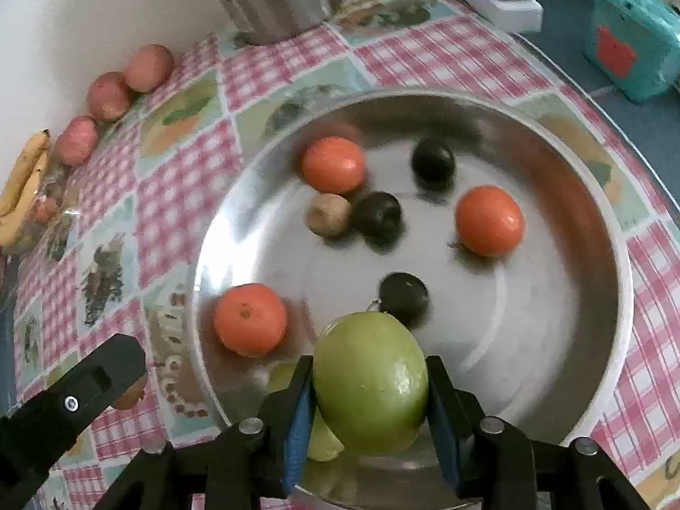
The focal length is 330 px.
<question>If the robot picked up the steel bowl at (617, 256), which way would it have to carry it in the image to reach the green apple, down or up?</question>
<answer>down</answer>
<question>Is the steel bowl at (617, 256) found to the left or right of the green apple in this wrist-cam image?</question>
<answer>right</answer>
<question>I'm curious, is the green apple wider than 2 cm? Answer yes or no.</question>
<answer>yes</answer>
